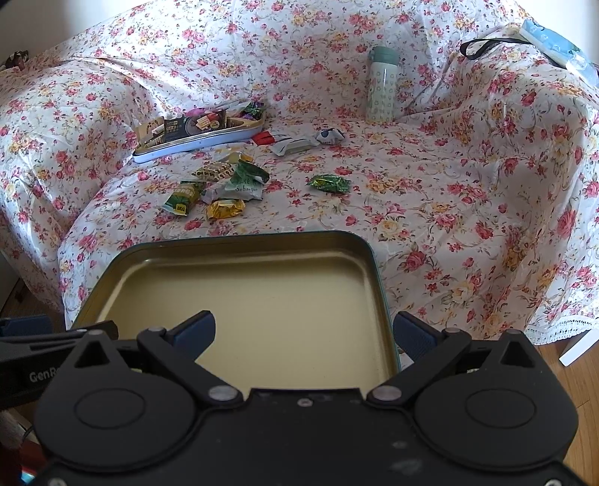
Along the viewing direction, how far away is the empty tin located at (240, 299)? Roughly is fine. 27 cm
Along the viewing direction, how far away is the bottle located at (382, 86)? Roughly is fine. 53 cm
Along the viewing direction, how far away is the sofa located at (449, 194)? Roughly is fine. 35 cm
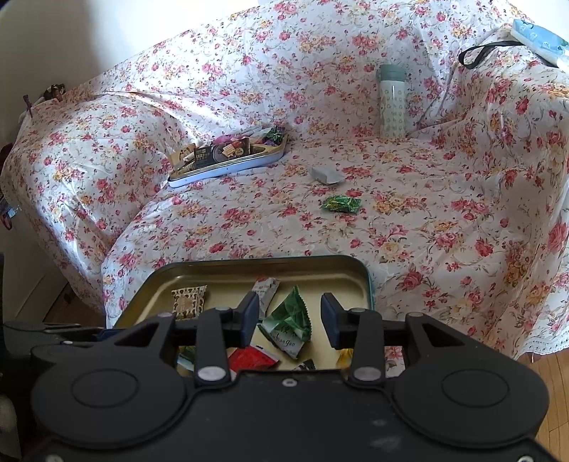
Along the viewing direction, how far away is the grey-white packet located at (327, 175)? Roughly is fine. 44 cm
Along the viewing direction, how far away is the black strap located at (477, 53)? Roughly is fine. 33 cm
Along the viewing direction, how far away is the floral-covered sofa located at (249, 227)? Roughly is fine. 41 cm
